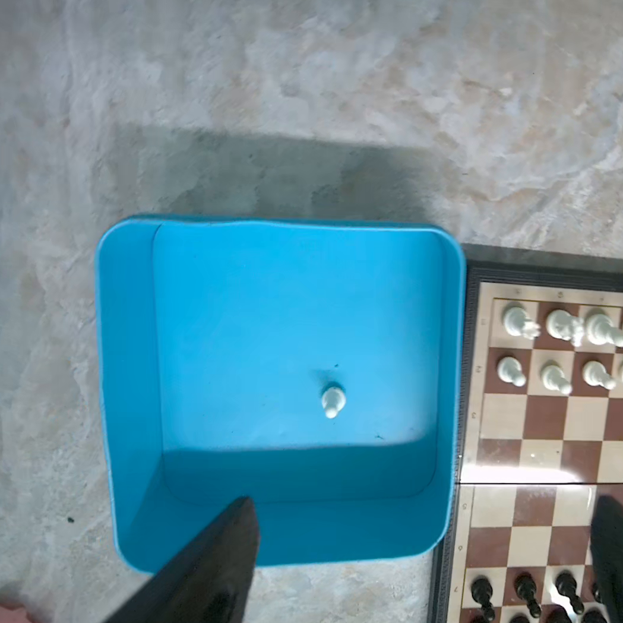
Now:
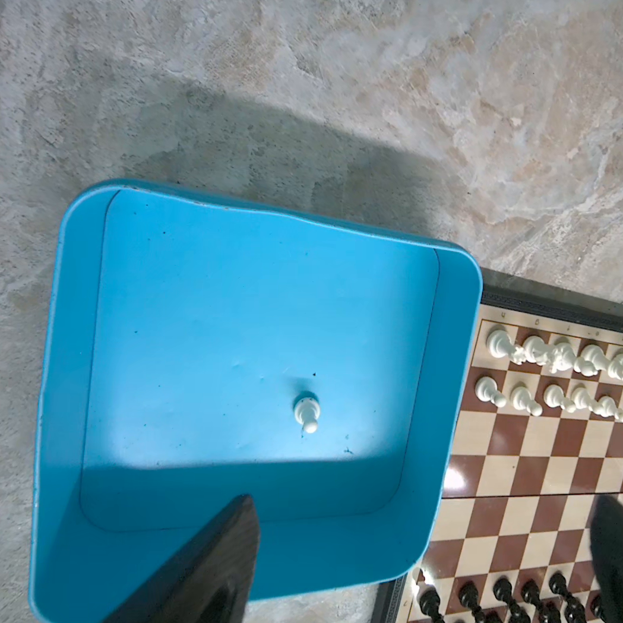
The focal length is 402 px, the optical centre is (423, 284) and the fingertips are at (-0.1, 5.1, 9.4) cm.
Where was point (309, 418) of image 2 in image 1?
[332, 405]
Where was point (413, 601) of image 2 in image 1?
[464, 588]
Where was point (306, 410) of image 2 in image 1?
[331, 398]
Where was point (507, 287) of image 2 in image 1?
[523, 262]
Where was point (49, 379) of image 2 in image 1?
[105, 382]
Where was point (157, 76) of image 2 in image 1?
[175, 130]
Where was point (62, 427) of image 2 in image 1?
[132, 420]
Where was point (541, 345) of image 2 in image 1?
[565, 319]
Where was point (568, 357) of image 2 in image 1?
[600, 329]
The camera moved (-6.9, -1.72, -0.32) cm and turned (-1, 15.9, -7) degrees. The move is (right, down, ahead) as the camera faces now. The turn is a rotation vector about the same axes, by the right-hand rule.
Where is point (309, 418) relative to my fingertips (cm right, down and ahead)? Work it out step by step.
In image 1: (332, 405)
Lens distortion: small
With the camera's turn undone = (332, 405) rotated by (1, -15.9, 7) degrees = (188, 390)
Parallax in x = 188 - 309 = -121 px
Pixels from centre = 188 - 423 = -235 px
Depth = (focal length * move right - pixels from centre * move ahead) / parallax = (402 * (-6.9) - (-235) * (-0.32)) / (-121) = (-2773.8 - 75.2) / (-121) = -2849 / (-121) = 23.5 cm
Right of the camera: about -6.7 cm
Down from the camera: about 7.3 cm
From the fingertips = (right, down, depth) - fingertips = (-6.7, 7.3, 23.5) - (-0.1, 5.1, 9.4) = (-6.6, 2.2, 14.1) cm
Would the fingertips close on that exact spot? no
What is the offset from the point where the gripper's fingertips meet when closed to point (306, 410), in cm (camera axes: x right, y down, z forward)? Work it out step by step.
In image 1: (331, 398)
Lens distortion: small
With the camera's turn undone = (331, 398) rotated by (1, -15.9, 7) degrees = (188, 383)
Parallax in x = 188 - 306 = -118 px
Pixels from centre = 188 - 423 = -235 px
Depth = (focal length * move right - pixels from centre * move ahead) / parallax = (402 * (-6.9) - (-235) * (-0.32)) / (-118) = (-2773.8 - 75.2) / (-118) = -2849 / (-118) = 24.1 cm
Right of the camera: about -7.0 cm
Down from the camera: about 7.1 cm
From the fingertips = (right, down, depth) - fingertips = (-7.0, 7.1, 24.1) - (-0.1, 5.1, 9.4) = (-6.9, 2.0, 14.7) cm
Would the fingertips close on that exact spot? no
